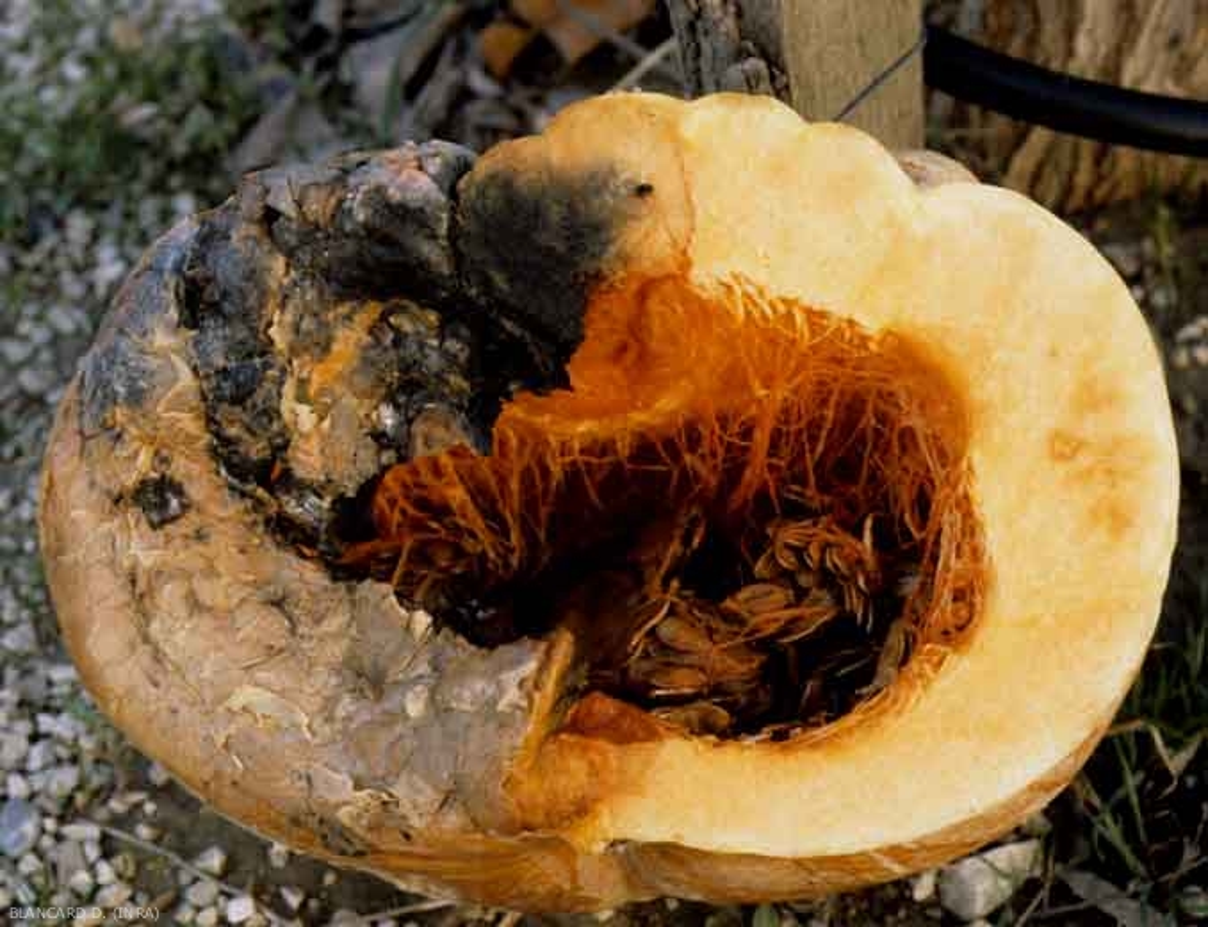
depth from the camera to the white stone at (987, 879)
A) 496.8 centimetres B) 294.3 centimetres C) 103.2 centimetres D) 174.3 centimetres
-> C
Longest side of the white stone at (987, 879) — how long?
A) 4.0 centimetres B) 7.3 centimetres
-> A
